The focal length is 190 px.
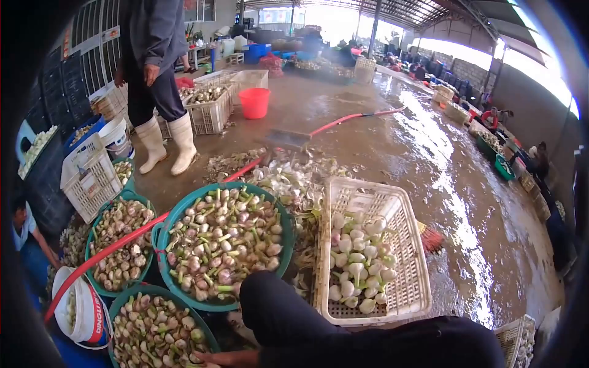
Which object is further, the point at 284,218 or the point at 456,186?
the point at 456,186

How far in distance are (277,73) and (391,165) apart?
6.772 ft

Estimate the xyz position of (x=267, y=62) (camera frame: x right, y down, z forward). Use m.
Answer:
(-0.467, -1.896, 2.195)

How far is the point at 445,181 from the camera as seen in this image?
4.288 feet

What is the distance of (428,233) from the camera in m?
0.909

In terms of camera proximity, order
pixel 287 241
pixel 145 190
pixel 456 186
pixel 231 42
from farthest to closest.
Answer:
pixel 231 42, pixel 456 186, pixel 145 190, pixel 287 241

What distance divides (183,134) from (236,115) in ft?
2.451

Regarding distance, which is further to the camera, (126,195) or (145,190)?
(145,190)

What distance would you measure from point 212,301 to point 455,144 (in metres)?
3.154

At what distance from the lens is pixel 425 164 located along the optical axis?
1430 millimetres

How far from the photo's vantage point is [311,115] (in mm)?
1684

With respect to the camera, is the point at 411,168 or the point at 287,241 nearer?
the point at 287,241

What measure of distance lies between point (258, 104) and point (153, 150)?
92.2 centimetres

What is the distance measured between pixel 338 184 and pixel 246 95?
1.188 m

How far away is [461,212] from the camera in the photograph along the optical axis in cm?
108.0

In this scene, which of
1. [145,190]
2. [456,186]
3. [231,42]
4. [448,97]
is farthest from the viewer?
[448,97]

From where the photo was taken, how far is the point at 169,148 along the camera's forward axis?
1.257 metres

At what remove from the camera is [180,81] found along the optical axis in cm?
144.1

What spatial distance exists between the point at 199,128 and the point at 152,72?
830 millimetres

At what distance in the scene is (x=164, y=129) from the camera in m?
1.236

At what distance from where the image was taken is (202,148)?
4.192 ft

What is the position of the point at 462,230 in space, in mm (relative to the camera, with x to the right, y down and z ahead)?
(1158, 250, 951)

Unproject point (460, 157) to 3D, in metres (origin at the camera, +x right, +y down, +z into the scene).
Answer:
(2.075, -0.486, 1.746)
